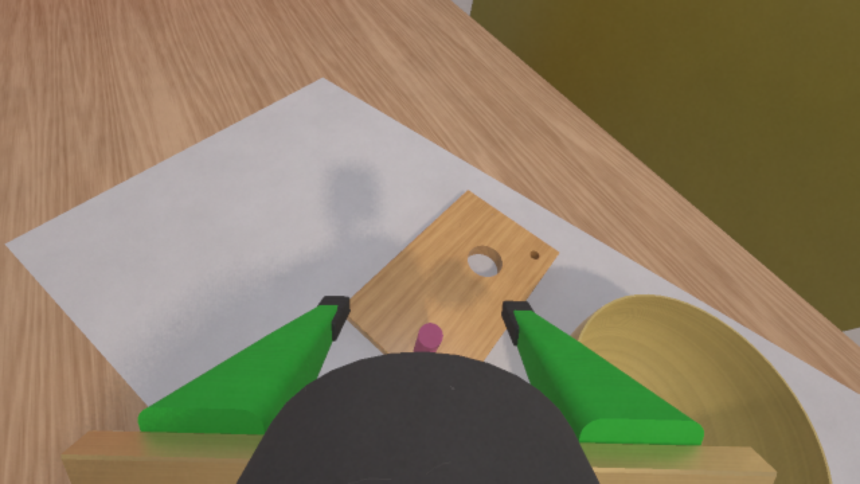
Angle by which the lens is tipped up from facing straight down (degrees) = 33
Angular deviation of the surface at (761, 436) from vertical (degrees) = 13
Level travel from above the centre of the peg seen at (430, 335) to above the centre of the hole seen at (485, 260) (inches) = 2.9
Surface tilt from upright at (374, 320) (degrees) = 90
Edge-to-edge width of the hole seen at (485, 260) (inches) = 1.0
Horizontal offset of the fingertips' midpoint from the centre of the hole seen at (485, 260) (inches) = 3.0
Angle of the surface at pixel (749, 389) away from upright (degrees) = 9
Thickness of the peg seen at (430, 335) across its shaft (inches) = 0.5
